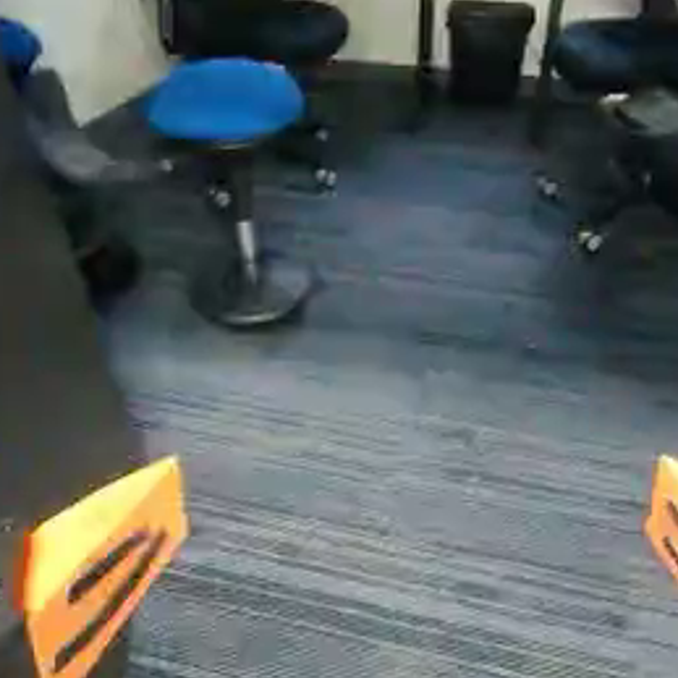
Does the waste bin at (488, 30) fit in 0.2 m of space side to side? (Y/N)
N.

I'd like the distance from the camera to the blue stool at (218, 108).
1.25 m.

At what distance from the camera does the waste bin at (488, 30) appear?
2.60 m.

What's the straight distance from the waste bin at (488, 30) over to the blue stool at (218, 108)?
1.73 m.

